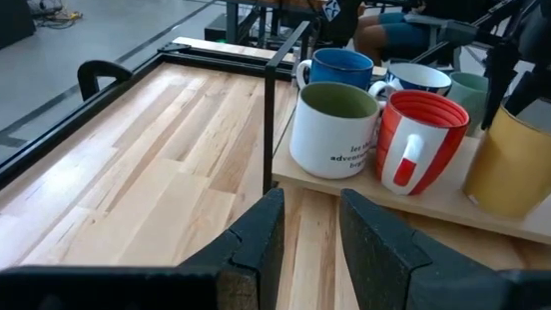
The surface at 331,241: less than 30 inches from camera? Yes.
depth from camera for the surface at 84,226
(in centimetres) 36.8
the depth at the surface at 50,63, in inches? 105.6
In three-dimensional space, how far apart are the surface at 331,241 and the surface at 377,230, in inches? 12.6
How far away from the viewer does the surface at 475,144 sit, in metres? 0.497
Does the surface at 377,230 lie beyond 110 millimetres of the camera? No.
